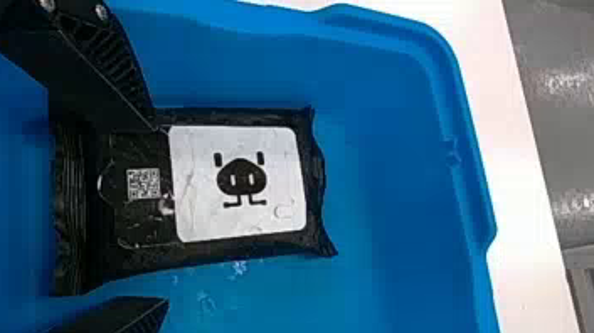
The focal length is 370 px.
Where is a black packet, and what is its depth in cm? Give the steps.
Location: (244, 199)
Edge pixels: (54, 203), (321, 197)
Size in pixels = √((321 - 54)² + (203 - 197)²) = 267 px
Real size ≈ 13.6 cm
Distance from the camera = focal length × real size / size in pixels = 370 × 13.6 / 267 = 18.8 cm
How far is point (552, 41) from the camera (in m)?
1.919
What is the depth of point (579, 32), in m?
2.052
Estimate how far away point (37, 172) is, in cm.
17.1
